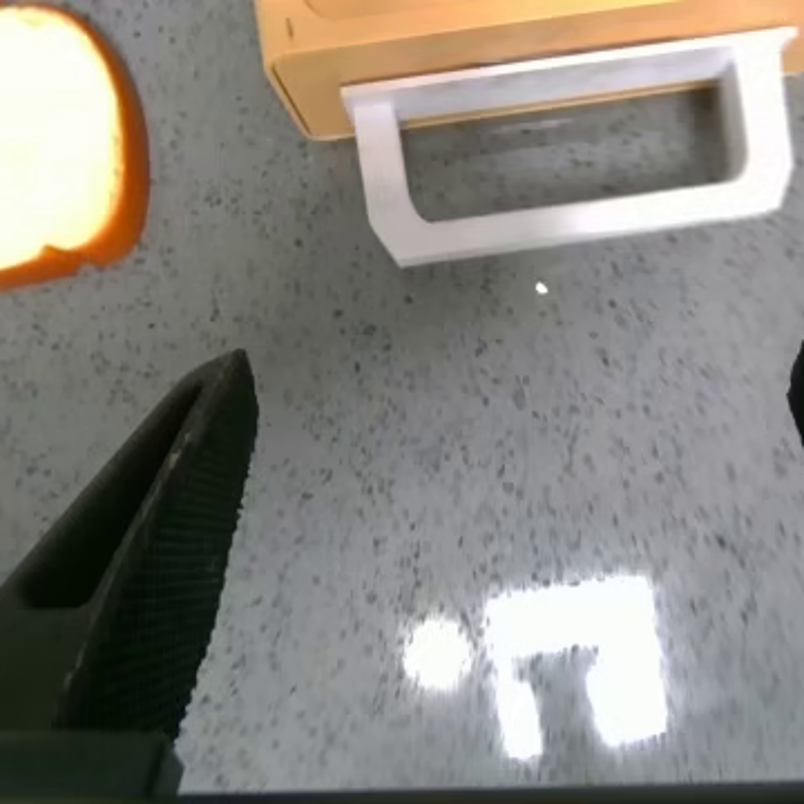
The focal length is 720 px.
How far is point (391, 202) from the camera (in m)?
0.242
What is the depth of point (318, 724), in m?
0.286
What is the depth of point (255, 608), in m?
0.285
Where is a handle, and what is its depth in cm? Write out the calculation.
Pixel: (735, 59)
Edge pixels: (363, 178), (788, 117)
Span in pixels = √((788 − 363)² + (178 − 117)²) = 429 px
Actual span ≈ 14.6 cm
Depth = focal length × actual span / span in pixels = 720 × 14.6 / 429 = 24.5 cm
